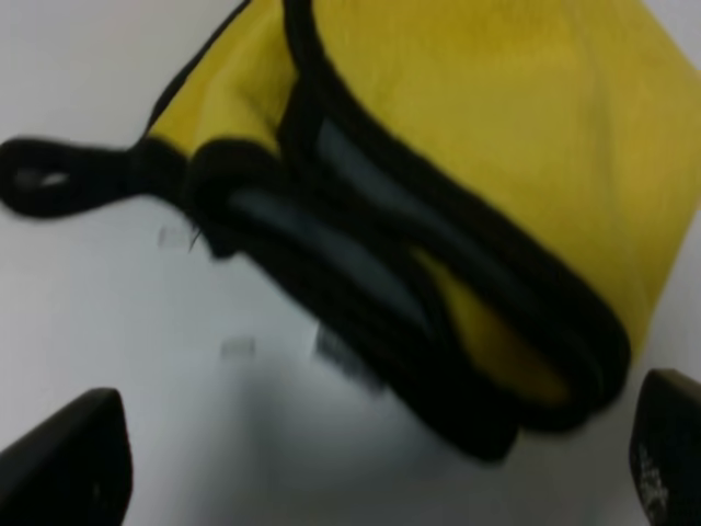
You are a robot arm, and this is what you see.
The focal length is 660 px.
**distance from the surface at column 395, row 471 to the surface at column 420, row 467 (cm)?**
0.8 centimeters

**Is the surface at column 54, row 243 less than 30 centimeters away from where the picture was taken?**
yep

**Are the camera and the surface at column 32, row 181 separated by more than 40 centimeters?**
nope

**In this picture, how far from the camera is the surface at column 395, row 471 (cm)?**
20.6 centimeters

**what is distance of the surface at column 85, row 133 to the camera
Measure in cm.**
19.4 centimeters

